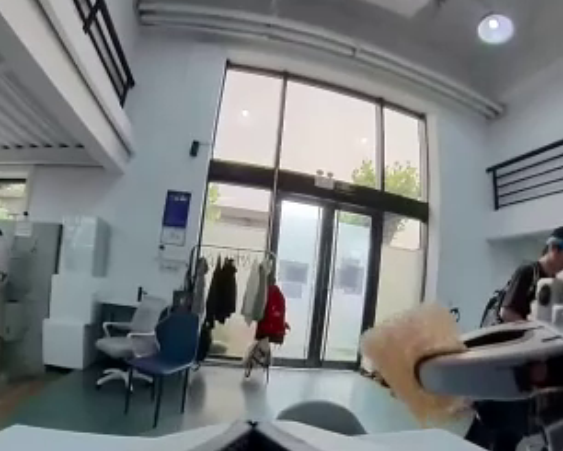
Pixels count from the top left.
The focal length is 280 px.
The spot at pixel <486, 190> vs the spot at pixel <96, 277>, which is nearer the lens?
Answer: The spot at pixel <96, 277> is closest.
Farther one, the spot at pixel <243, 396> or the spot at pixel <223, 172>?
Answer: The spot at pixel <223, 172> is further away.
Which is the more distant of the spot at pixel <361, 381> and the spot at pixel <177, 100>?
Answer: The spot at pixel <177, 100>.
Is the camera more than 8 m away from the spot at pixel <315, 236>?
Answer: no
